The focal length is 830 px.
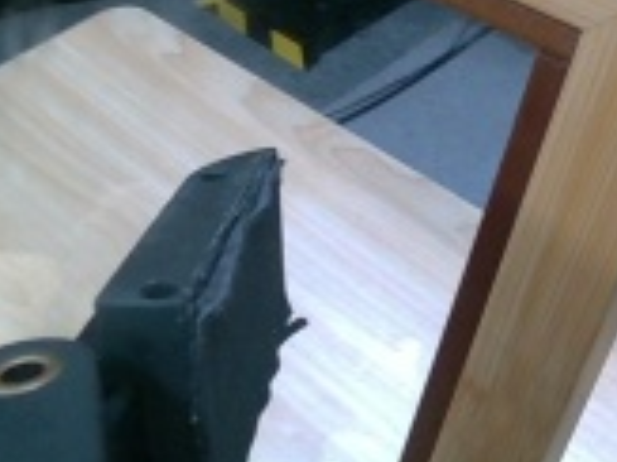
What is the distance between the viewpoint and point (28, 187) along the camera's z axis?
0.777 feet

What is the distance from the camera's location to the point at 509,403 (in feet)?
0.358

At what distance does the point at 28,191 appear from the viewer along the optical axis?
0.238 metres

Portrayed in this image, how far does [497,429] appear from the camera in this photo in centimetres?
11.4
